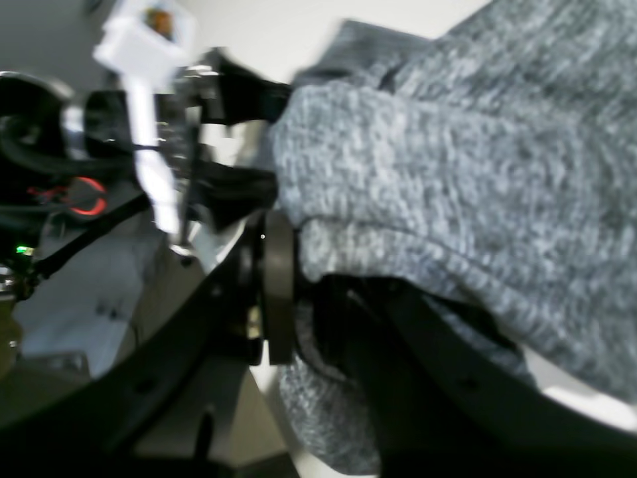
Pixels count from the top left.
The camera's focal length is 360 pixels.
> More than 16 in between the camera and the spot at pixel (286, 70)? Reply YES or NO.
NO.
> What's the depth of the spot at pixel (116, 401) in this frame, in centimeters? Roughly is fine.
5 cm.
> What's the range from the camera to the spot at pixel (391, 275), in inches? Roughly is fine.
3 in.
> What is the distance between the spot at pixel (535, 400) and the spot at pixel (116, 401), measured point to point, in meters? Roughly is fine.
0.06 m.
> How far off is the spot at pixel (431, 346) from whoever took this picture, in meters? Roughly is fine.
0.07 m.
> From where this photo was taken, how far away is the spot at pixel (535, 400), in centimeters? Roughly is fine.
5 cm.
